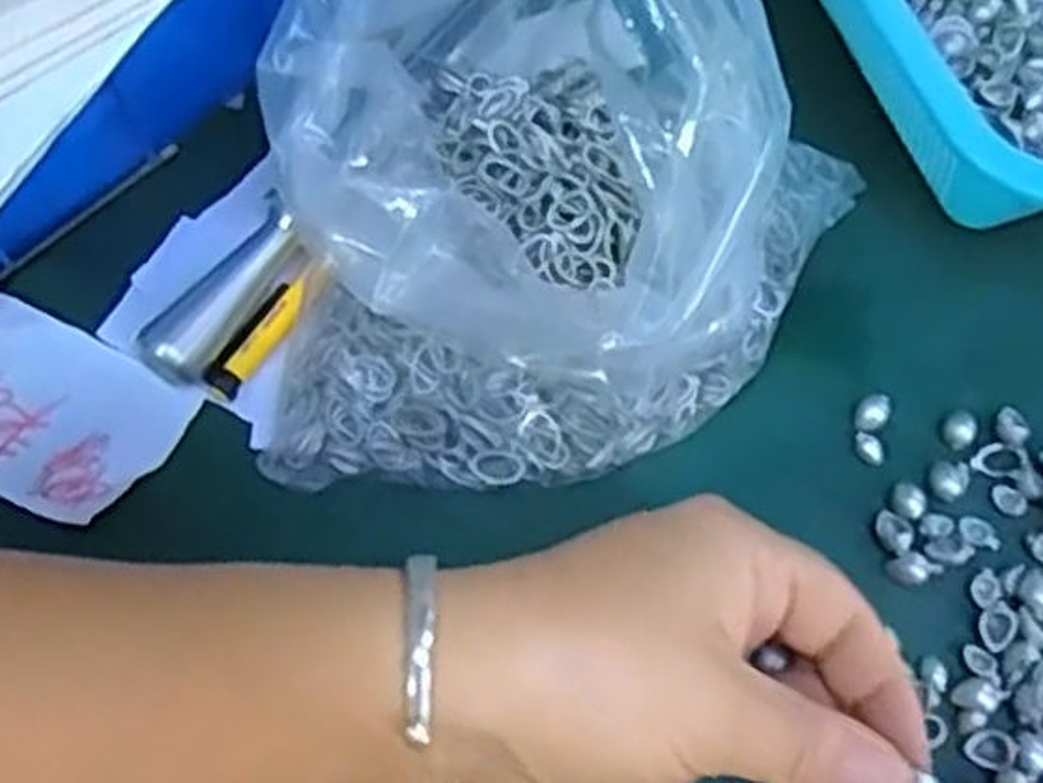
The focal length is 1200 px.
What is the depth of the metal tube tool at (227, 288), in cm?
36.5
